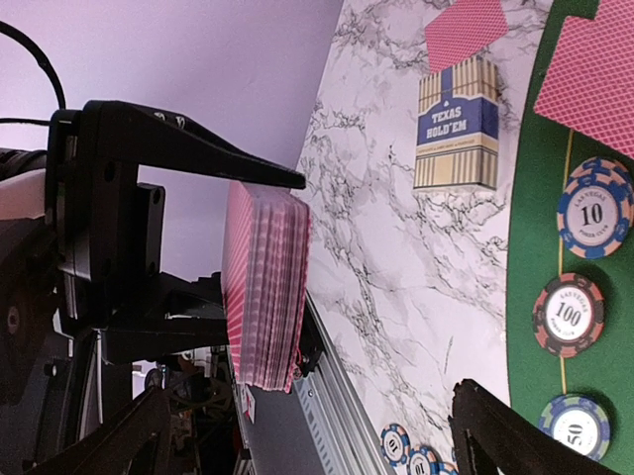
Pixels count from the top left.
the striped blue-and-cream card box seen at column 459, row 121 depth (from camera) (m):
0.203
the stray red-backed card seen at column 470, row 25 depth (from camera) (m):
0.212
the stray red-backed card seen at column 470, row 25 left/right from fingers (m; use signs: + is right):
0.126
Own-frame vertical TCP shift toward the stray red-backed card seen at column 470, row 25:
up
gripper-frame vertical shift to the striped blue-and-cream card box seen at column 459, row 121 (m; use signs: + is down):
-0.067
